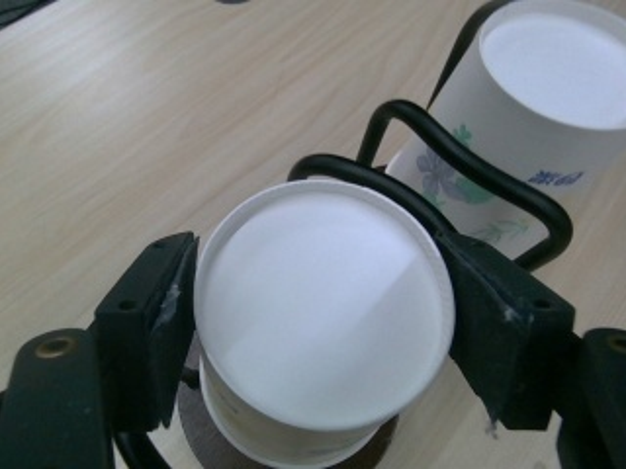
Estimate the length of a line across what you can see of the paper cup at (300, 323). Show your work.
Physical size ≈ 4.9 cm
Opposite edges: (196, 323), (452, 323)
Apparent size = 452 - 196 = 256 px
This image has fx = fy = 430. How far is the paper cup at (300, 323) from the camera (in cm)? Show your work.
Distance = focal length × physical size / apparent size = 430 × 4.9 / 256 = 8.2 cm
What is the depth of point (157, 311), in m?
0.074
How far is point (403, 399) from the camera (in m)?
0.075
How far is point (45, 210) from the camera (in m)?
0.255
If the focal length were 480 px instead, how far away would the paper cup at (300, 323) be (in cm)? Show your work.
Distance = focal length × physical size / apparent size = 480 × 4.9 / 256 = 9.2 cm
